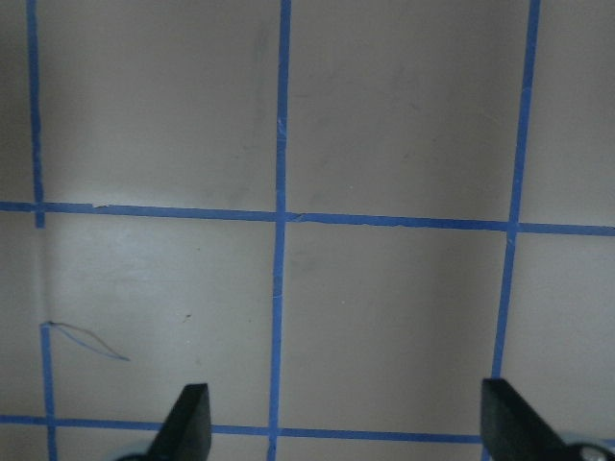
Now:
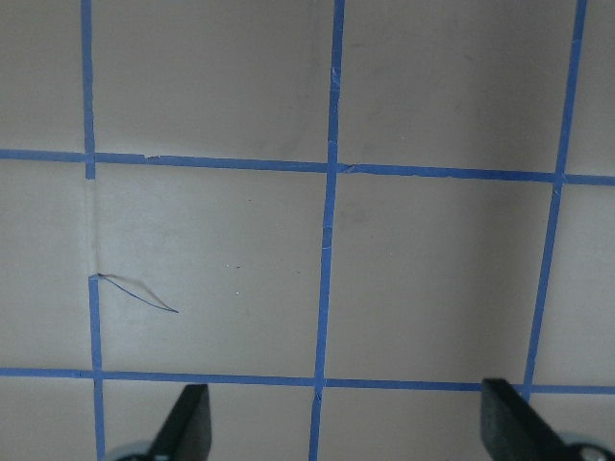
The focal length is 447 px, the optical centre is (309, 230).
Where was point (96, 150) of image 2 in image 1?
[45, 200]
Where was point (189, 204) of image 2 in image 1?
[138, 253]
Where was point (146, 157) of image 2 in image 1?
[94, 206]
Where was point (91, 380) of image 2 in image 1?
[45, 427]
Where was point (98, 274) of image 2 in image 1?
[49, 322]
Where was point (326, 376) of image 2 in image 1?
[280, 425]
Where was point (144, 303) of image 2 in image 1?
[95, 350]
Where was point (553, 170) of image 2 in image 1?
[506, 219]
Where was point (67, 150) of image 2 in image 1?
[17, 200]
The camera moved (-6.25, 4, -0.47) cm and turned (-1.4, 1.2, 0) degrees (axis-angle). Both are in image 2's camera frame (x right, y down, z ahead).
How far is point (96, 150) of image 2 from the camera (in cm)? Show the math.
Same point in image 1: (45, 200)
Lens distortion: small
With the camera's turn undone = (45, 200) rotated by (1.4, -1.2, 0) degrees = (32, 189)
Shift in x = 32 - 96 = -64 px
Pixels from centre = 32 - 309 = -277 px
Depth = (focal length × move right - pixels from centre × move ahead) / shift = (447 × (-6.25) - (-277) × (-0.47)) / (-64) = (-2793.75 - 130.19) / (-64) = -2923.94 / (-64) = 45.7 cm
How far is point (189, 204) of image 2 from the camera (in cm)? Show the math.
Same point in image 1: (138, 253)
Lens distortion: small
With the camera's turn undone = (138, 253) rotated by (1.4, -1.2, 0) degrees = (127, 242)
Shift in x = 127 - 189 = -62 px
Pixels from centre = 127 - 309 = -182 px
Depth = (focal length × move right - pixels from centre × move ahead) / shift = (447 × (-6.25) - (-182) × (-0.47)) / (-62) = (-2793.75 - 85.54) / (-62) = -2879.29 / (-62) = 46.4 cm
